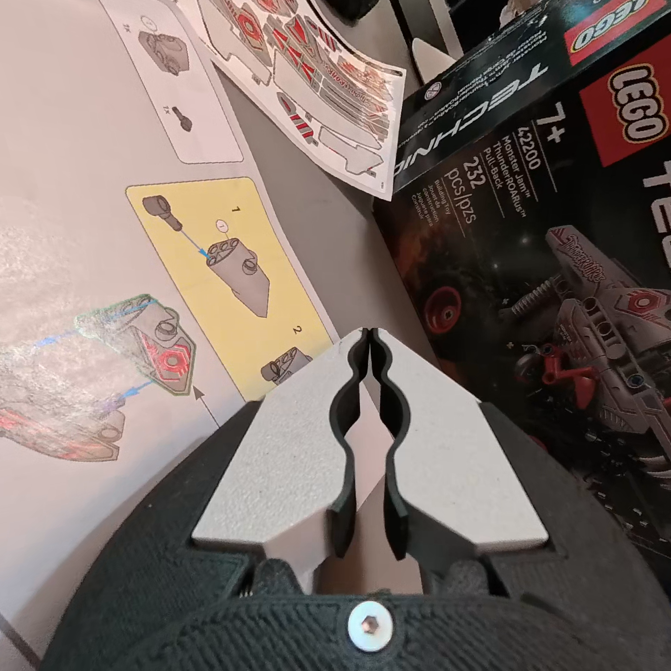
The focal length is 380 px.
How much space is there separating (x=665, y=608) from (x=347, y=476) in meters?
0.054

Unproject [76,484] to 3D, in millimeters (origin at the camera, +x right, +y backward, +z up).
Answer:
(-57, -88, -34)

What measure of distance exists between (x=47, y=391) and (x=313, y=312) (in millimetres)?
89

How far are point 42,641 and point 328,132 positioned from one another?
21.3 centimetres

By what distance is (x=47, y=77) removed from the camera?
0.360 feet

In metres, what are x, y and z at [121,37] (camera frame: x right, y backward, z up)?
(-0.062, -0.126, 0.087)

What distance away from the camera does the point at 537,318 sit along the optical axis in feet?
0.573

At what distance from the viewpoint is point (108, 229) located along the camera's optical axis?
0.361 ft

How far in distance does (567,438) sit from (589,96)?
0.501 ft

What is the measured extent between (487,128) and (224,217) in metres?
0.119

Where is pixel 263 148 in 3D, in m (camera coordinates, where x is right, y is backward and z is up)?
(-0.028, -0.166, 0.076)

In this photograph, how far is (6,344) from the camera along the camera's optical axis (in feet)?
0.289

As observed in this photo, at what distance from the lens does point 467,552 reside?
0.059 metres

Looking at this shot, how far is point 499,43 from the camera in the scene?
0.198 m

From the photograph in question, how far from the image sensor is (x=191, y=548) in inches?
2.47

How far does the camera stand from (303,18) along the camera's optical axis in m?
0.217

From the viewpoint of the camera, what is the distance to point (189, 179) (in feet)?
0.430

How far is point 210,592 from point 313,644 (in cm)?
1.9
